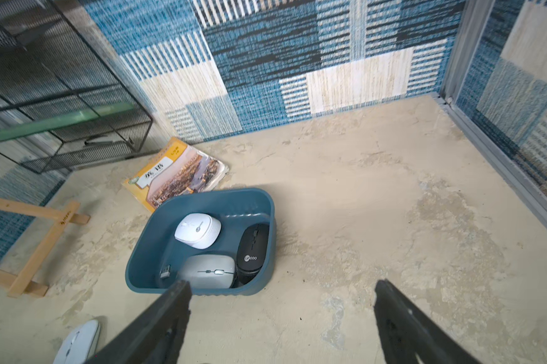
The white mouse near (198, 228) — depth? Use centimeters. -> ~40.3 cm
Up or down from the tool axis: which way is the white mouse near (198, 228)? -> down
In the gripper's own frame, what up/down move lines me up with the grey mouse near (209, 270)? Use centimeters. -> 20.2 cm down
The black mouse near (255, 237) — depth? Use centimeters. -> ~37.0 cm
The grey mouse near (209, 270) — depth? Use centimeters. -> ~35.0 cm
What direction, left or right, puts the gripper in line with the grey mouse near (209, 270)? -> left
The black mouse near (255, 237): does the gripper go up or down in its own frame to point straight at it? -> down
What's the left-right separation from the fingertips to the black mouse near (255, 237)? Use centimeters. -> 4.9 cm to the left
